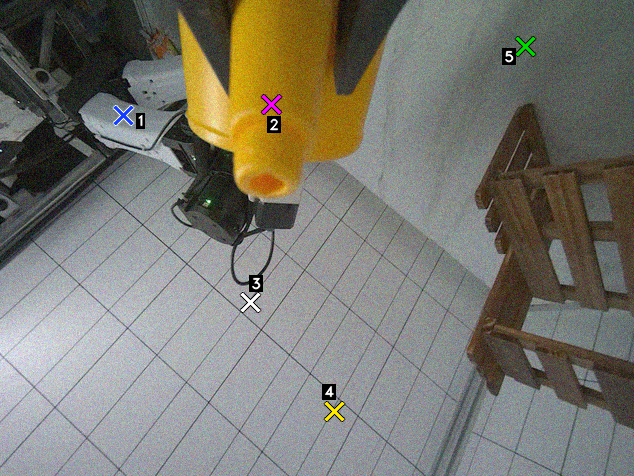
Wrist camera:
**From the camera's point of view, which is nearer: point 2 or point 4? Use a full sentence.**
Between point 2 and point 4, the one that comes first in depth is point 2.

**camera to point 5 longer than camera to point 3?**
No

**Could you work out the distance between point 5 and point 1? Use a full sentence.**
Point 5 and point 1 sit about 0.532 meters from each other.

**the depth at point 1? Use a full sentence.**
The depth of point 1 is 0.373 meters.

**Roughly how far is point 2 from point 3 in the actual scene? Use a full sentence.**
The distance of point 2 from point 3 is about 0.585 meters.

